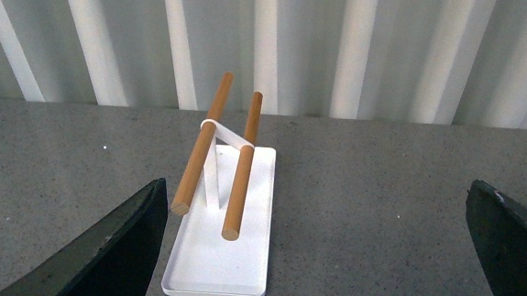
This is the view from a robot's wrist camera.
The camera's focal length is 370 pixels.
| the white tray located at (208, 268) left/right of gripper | Left. |
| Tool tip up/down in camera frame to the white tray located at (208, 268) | Down. |
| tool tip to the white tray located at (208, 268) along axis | 18.9 cm. |
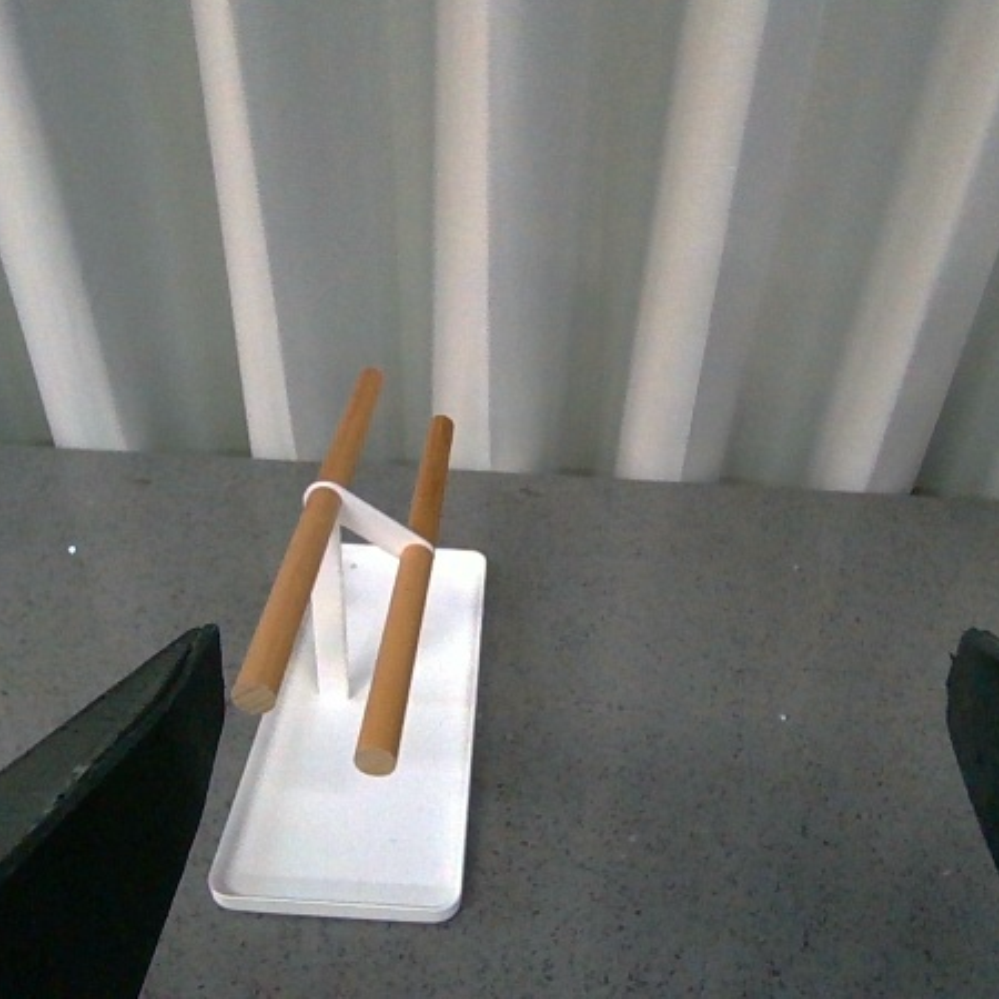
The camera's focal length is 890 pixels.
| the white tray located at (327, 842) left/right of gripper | Left. |
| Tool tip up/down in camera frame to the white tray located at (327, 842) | Down. |
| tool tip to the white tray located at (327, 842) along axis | 18.9 cm. |
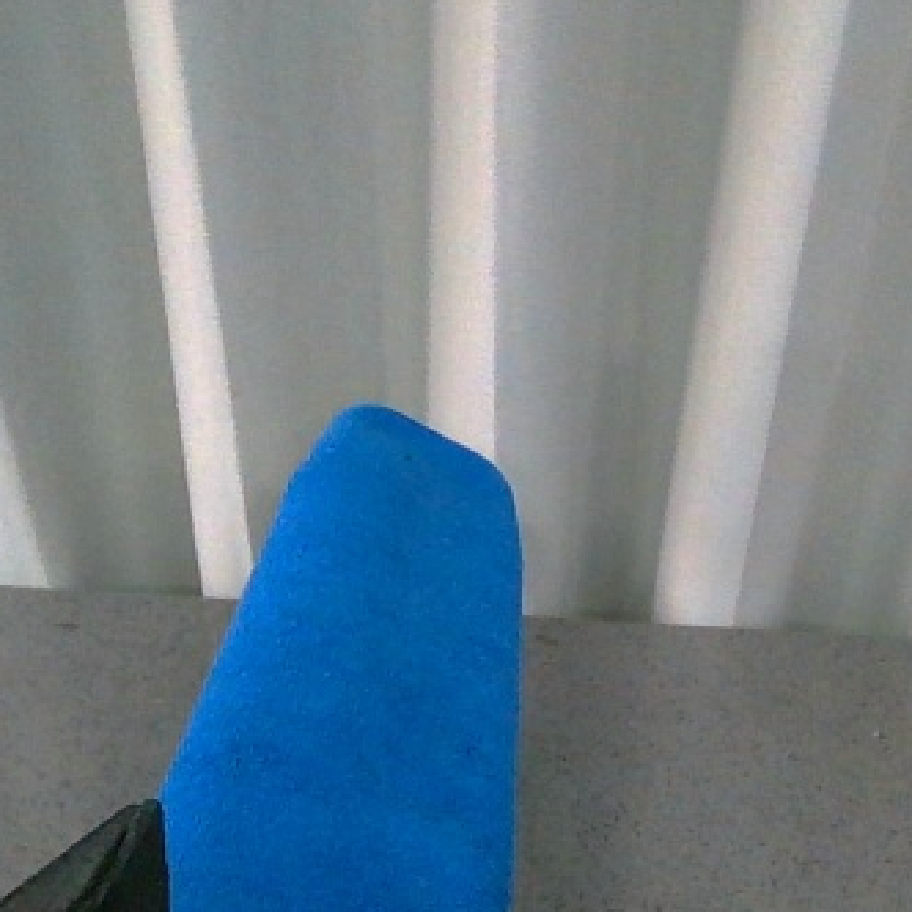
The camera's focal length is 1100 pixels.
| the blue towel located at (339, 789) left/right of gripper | Left. |
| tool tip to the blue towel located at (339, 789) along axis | 18.2 cm. |
